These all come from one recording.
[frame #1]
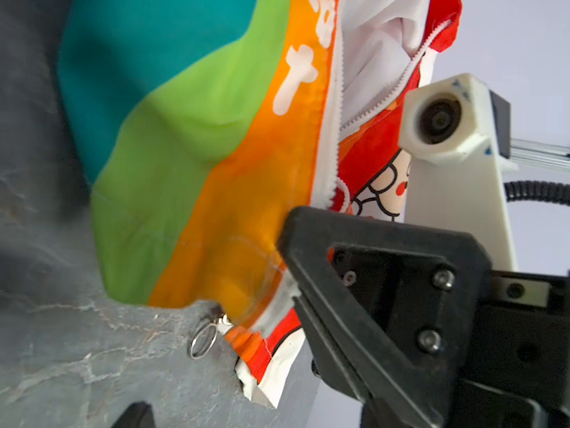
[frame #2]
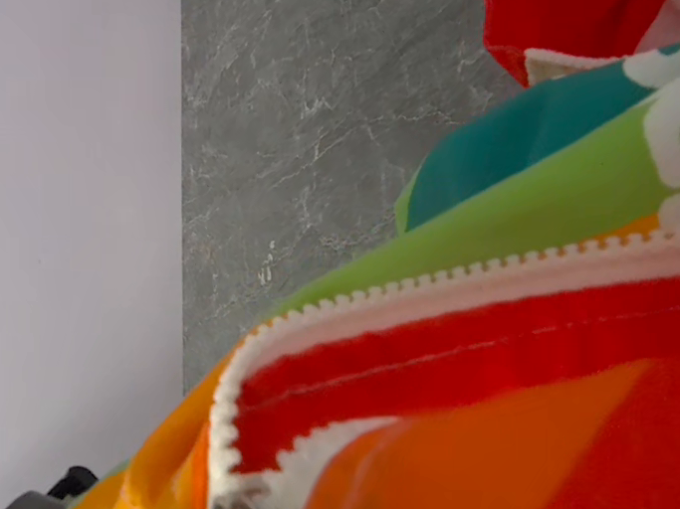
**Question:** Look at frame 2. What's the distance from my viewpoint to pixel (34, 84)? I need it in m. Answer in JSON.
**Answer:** {"value_m": 0.609}

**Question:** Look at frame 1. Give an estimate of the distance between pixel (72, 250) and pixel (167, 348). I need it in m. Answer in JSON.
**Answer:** {"value_m": 0.079}

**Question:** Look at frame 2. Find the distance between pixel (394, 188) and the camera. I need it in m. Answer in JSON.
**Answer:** {"value_m": 0.410}

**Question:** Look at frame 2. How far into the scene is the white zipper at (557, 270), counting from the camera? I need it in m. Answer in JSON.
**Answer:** {"value_m": 0.114}

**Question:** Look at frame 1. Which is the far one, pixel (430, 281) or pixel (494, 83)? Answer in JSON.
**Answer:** {"value": "pixel (494, 83)"}

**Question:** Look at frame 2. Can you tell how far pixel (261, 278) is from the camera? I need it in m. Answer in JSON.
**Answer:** {"value_m": 0.525}

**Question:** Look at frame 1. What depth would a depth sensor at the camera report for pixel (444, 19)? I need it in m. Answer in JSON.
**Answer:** {"value_m": 0.304}

